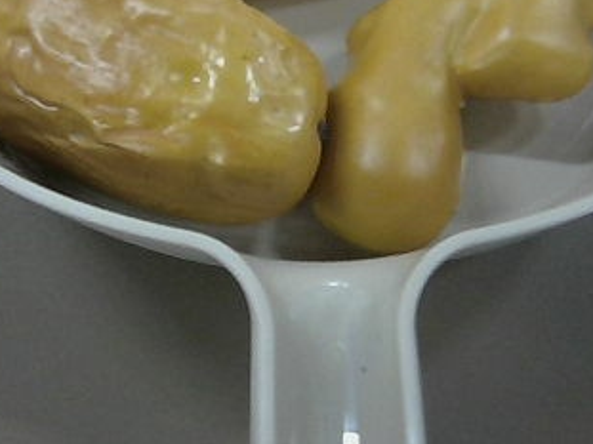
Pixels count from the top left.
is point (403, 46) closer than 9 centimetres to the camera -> no
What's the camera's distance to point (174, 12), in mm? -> 196
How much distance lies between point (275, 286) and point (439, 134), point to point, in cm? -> 6.1
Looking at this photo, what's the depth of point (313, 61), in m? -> 0.201
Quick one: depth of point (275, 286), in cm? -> 17.0
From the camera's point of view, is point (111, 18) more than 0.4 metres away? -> no
